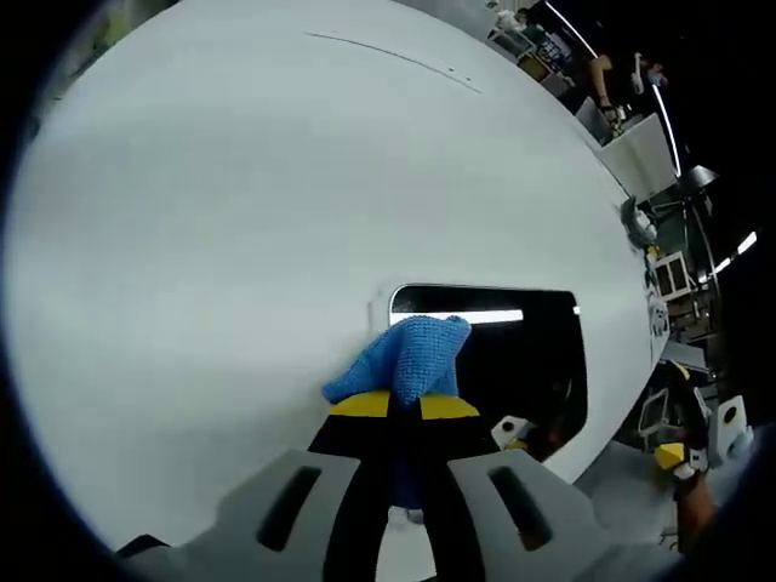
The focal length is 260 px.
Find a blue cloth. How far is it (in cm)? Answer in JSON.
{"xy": [408, 363], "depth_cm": 11.3}
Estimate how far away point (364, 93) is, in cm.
20.4
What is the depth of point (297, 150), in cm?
15.5
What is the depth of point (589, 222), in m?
0.368
